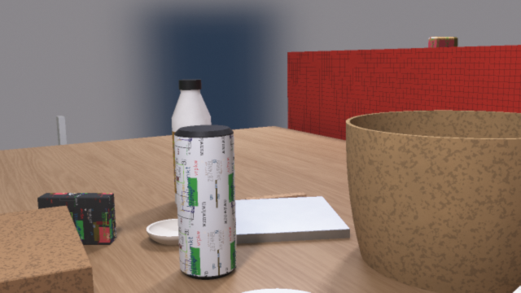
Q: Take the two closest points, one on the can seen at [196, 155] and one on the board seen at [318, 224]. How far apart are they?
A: 4.2 centimeters.
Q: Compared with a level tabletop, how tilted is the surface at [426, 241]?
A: 81 degrees.
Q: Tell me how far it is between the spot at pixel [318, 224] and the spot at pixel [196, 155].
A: 20.2 centimeters.
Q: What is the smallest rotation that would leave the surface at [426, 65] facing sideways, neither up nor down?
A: 0 degrees.
